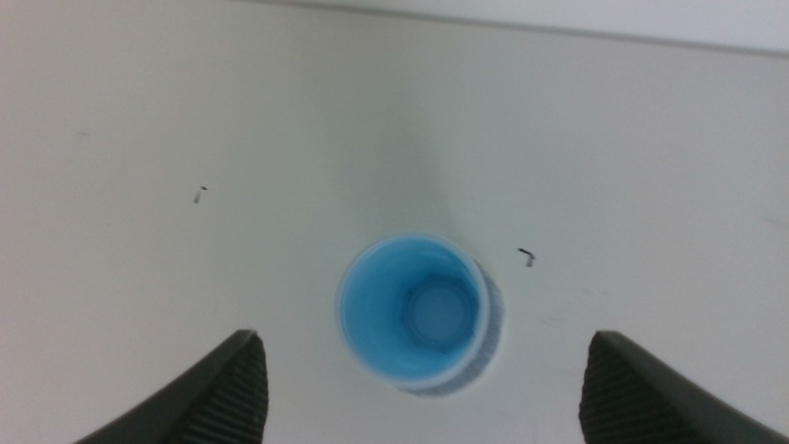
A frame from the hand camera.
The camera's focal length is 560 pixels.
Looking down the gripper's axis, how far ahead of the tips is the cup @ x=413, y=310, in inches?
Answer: About 7.9 inches
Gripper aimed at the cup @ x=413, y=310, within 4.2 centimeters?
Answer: No
